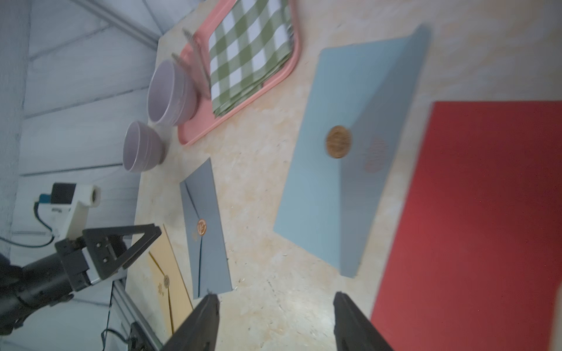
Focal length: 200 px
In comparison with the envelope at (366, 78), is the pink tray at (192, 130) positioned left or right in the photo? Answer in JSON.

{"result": "left"}

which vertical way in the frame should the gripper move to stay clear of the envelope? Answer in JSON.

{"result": "down"}

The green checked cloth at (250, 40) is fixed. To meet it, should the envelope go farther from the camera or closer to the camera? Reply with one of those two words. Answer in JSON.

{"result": "farther"}

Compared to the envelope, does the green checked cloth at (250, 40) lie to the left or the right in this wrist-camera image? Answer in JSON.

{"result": "left"}

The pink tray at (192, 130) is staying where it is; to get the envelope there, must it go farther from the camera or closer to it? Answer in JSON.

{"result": "farther"}

